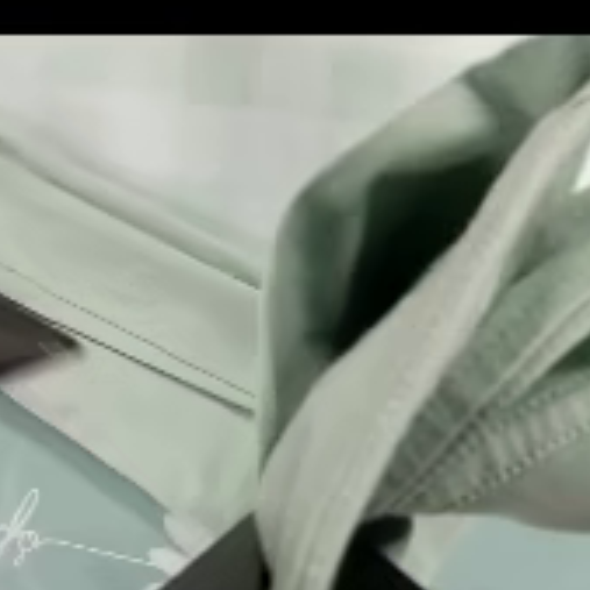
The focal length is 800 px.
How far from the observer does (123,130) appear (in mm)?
466

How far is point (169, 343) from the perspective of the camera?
1.473ft

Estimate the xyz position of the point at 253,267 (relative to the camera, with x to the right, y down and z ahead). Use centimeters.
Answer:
(-2.3, -1.5, 44.9)

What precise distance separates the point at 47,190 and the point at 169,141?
7.7cm

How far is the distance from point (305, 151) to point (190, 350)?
0.127 meters

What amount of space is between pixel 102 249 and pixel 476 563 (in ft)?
0.887

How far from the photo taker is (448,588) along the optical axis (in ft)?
1.363

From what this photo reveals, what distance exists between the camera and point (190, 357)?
44.6cm

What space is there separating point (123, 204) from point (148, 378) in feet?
0.331

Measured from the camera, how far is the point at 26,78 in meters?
0.477

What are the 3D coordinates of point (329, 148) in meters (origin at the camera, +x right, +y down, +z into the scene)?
(0.019, -0.080, 0.448)

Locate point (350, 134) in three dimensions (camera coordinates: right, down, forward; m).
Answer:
(0.030, -0.087, 0.448)

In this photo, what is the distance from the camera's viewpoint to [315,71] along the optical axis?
0.451m

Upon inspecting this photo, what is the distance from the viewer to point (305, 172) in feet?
1.472

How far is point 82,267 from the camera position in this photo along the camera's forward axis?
46.2 centimetres

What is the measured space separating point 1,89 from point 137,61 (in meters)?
0.084

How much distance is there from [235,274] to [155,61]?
0.129m

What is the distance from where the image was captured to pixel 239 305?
0.443m
